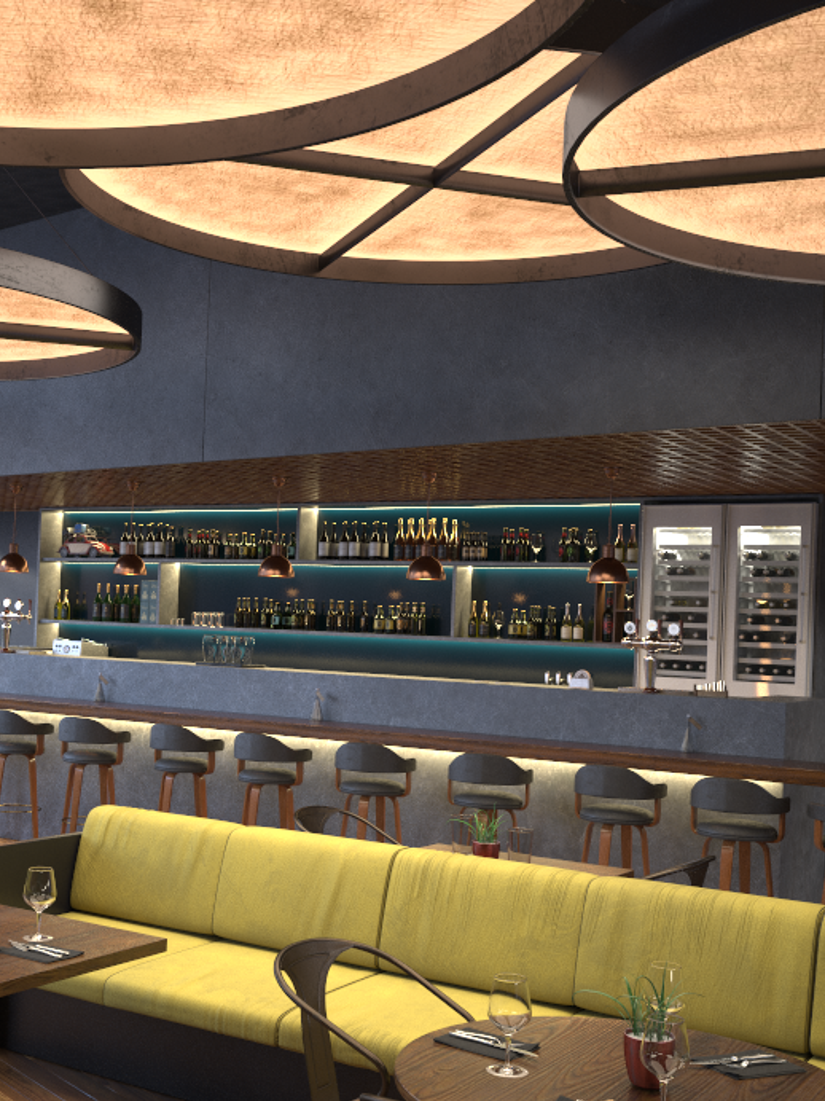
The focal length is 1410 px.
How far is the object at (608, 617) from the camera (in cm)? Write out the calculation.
Endpoints: (609, 585), (607, 642)
Physical size ≈ 41.6 cm
Size in the image = √((609 − 607)² + (642 − 585)²) = 57 px
Distance = focal length × physical size ÷ size in the image = 1410 × 41.6 ÷ 57 = 1029.1 cm
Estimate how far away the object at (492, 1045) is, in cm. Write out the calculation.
Endpoints: (441, 1033), (533, 1055)
Physical size ≈ 22.1 cm
Size in the image = √((533 − 441)² + (1055 − 1033)²) = 95 px
Distance = focal length × physical size ÷ size in the image = 1410 × 22.1 ÷ 95 = 328.0 cm
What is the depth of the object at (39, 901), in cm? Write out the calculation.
Endpoints: (39, 866), (39, 942)
Physical size ≈ 22.8 cm
Size in the image = 942 − 866 = 76 px
Distance = focal length × physical size ÷ size in the image = 1410 × 22.8 ÷ 76 = 423.0 cm
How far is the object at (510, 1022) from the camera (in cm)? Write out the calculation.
Endpoints: (511, 973), (509, 1078)
Physical size ≈ 23.0 cm
Size in the image = √((511 − 509)² + (1078 − 973)²) = 105 px
Distance = focal length × physical size ÷ size in the image = 1410 × 23.0 ÷ 105 = 308.9 cm
